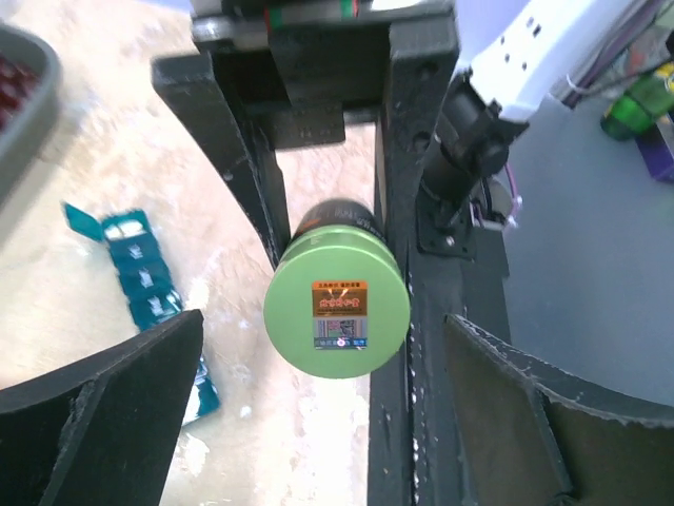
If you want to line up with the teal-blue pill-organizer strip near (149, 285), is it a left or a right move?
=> Left
